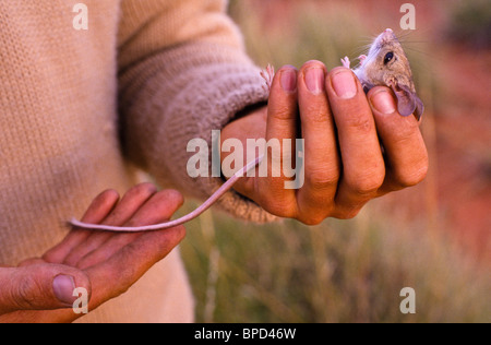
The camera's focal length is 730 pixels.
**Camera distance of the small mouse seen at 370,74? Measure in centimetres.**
36.1

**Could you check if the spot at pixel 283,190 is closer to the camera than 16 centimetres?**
No.

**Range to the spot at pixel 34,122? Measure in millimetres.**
400

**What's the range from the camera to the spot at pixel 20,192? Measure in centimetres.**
40.2

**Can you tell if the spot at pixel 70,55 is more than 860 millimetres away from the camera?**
No.

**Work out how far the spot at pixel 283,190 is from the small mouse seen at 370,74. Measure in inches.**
2.8

